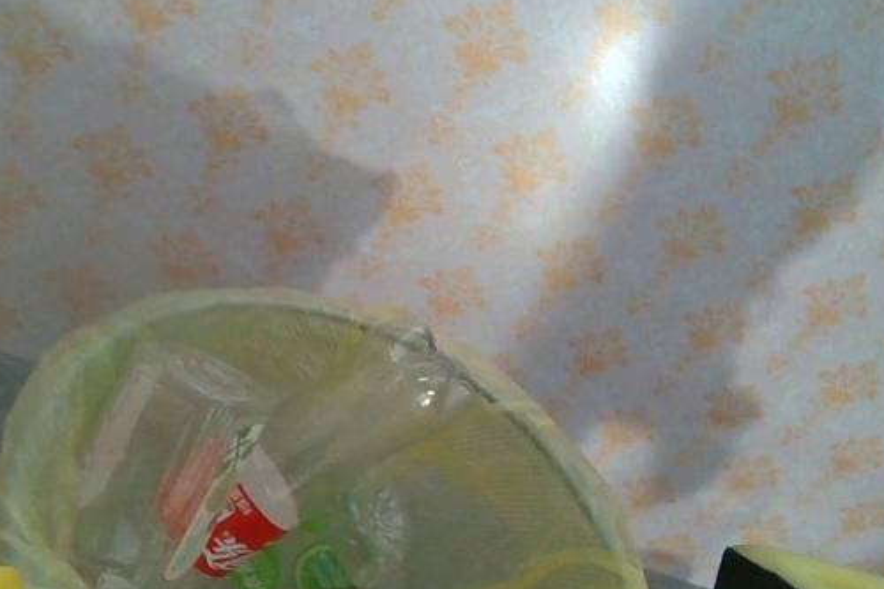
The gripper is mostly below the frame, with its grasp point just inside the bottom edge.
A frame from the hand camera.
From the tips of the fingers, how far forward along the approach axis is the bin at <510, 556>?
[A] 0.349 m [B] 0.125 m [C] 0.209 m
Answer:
C
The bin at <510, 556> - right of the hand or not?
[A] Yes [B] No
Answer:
A
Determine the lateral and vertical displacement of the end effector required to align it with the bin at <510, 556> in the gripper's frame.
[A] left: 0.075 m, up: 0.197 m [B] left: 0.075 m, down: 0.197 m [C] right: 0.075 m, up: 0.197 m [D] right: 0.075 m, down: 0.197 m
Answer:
D
